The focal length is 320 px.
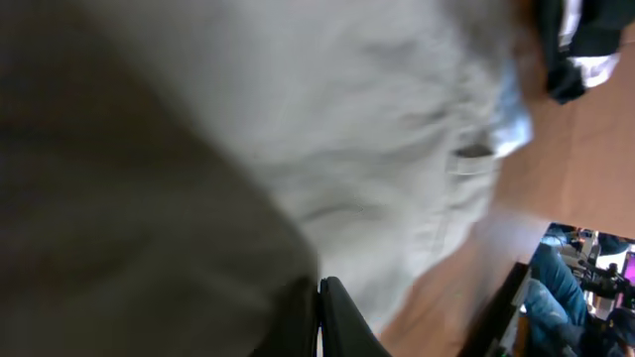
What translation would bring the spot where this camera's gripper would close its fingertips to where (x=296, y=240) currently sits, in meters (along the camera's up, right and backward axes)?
(0.013, -0.007, -0.013)

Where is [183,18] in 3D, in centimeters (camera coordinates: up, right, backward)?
(3.6, -3.0, -7.0)

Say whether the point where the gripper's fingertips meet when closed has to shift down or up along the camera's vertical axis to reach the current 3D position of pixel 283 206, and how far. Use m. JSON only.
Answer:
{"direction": "up", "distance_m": 0.025}

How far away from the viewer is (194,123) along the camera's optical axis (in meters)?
0.078

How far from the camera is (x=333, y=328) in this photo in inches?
2.60

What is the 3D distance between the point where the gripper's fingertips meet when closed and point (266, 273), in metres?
0.018

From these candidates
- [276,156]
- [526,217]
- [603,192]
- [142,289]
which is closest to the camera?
[142,289]

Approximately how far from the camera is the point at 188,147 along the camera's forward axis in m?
0.079

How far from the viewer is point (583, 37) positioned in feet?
1.218

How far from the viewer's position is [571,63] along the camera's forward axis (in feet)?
1.321

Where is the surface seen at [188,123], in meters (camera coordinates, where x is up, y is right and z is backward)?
(0.013, -0.032, -0.077)

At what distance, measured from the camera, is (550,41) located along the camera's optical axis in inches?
14.63

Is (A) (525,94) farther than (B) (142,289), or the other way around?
(A) (525,94)

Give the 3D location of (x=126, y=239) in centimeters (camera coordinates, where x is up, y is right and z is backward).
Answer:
(-1.3, -4.3, -7.2)

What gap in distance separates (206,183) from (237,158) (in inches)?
0.43

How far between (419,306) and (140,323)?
0.245m

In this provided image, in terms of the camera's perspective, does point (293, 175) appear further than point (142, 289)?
Yes

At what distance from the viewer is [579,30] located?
0.362 metres

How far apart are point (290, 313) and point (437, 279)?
0.828 feet

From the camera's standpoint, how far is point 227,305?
0.311 feet

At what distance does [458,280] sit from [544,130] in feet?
1.022

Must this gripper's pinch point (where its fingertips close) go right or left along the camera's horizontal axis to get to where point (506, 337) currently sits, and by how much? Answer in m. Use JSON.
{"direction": "right", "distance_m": 0.253}

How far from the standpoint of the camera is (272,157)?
9.7 centimetres

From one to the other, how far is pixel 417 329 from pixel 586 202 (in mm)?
693

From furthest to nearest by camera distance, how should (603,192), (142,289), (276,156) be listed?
(603,192), (276,156), (142,289)

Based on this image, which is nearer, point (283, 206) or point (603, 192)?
point (283, 206)
